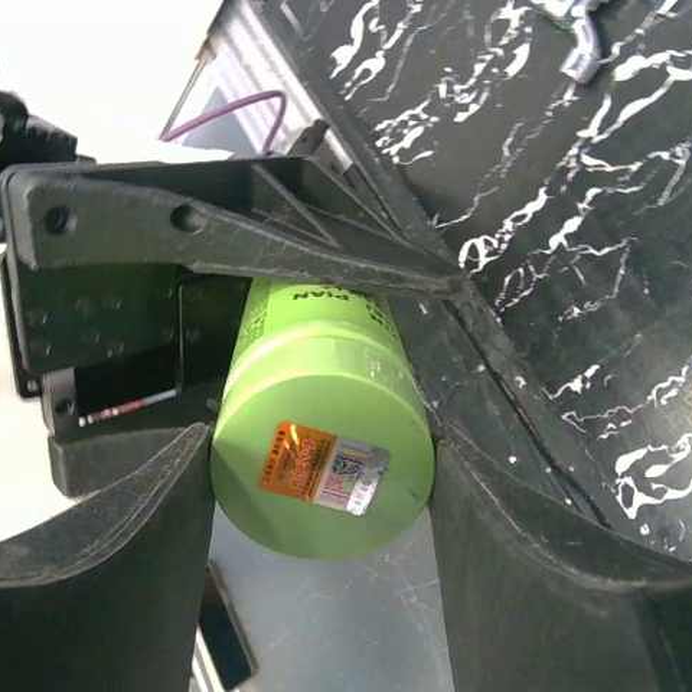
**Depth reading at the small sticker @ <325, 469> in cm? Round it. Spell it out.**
Fourteen centimetres.

